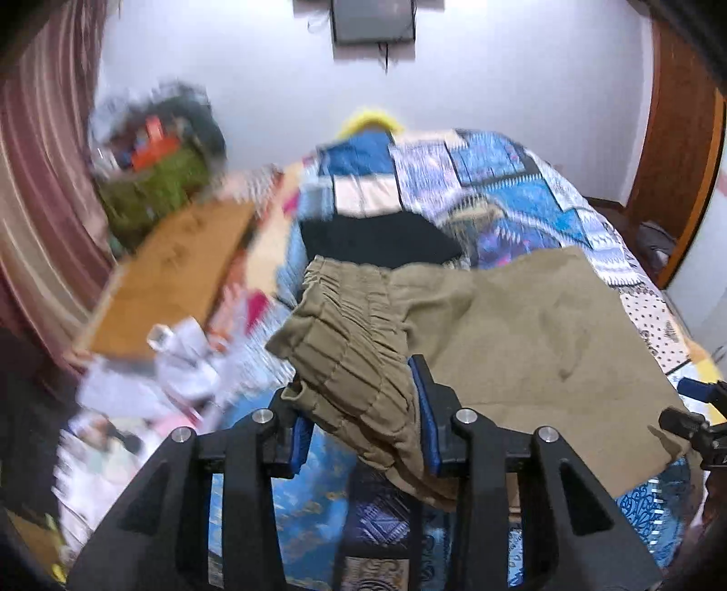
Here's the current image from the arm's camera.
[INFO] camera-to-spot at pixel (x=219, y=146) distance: 1292 mm
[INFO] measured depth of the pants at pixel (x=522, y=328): 184 mm
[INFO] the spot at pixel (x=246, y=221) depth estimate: 637 mm
